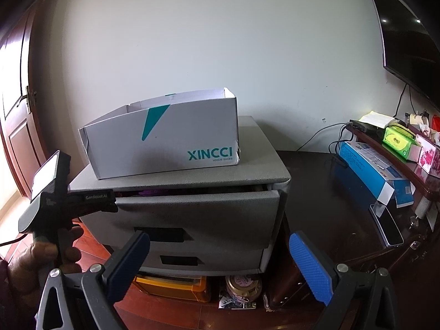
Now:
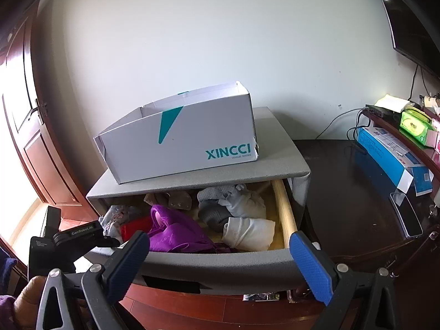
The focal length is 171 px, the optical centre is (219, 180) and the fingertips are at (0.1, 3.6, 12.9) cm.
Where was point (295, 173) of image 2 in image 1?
[275, 179]
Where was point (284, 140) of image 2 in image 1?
[266, 147]
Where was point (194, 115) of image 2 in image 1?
[179, 114]
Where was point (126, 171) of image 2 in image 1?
[106, 166]
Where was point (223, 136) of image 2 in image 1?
[205, 137]
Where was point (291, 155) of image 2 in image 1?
[272, 161]
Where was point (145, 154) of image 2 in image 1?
[127, 150]
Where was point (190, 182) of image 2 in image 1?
[169, 181]
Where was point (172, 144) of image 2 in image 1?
[154, 142]
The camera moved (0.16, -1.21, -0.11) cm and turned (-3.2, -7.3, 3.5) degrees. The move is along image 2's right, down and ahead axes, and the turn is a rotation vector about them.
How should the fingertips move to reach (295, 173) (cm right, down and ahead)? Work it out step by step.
In image 1: (275, 179)
Lens distortion: small
Without the rotation = (275, 179) rotated by (3.2, 7.3, -3.5) degrees = (300, 165)
Parallax in y = 165 - 173 = -8 px, too small to triangulate
Estimated depth ≈ 23.5 cm
Right of the camera ≈ 11.3 cm
Down from the camera ≈ -1.0 cm
From the fingertips = (right, down, depth) - fingertips = (11.3, -1.0, 23.5) - (0.1, 3.6, 12.9) = (11.2, -4.6, 10.6) cm
Would the fingertips close on that exact spot? no
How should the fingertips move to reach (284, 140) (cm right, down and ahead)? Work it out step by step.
In image 1: (266, 147)
Lens distortion: small
Without the rotation = (266, 147) rotated by (3.2, 7.3, -3.5) degrees = (289, 132)
Parallax in y = 132 - 140 = -8 px, too small to triangulate
Estimated depth ≈ 31.8 cm
Right of the camera ≈ 13.0 cm
Down from the camera ≈ -8.1 cm
From the fingertips = (right, down, depth) - fingertips = (13.0, -8.1, 31.8) - (0.1, 3.6, 12.9) = (12.9, -11.7, 18.9) cm
Would the fingertips close on that exact spot? no
